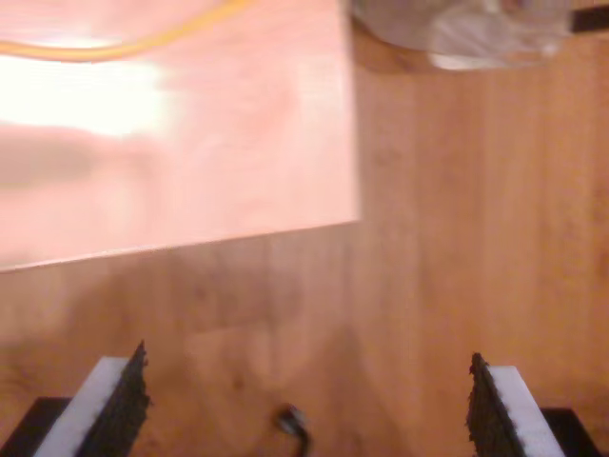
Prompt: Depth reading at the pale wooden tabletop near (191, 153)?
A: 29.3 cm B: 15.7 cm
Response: A

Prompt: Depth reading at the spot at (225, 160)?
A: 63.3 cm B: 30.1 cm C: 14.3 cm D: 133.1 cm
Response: B

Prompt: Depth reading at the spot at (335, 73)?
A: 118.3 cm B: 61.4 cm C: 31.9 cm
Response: C

